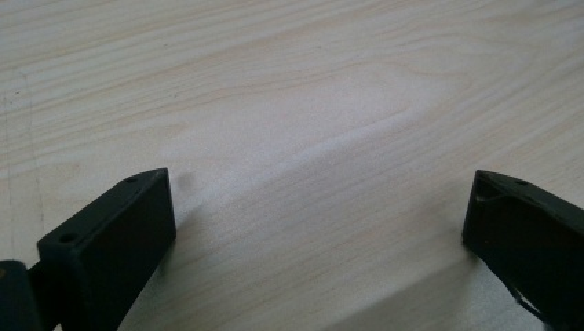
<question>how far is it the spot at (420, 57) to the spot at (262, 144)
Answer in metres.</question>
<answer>0.082 m</answer>
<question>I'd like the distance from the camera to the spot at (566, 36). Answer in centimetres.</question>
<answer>13.8 cm</answer>
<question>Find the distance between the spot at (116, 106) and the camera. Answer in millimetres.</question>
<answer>122 mm</answer>
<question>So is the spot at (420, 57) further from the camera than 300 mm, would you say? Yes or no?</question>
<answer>no</answer>
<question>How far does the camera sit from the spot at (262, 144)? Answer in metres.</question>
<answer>0.114 m</answer>
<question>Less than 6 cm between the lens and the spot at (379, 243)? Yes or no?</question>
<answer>no</answer>
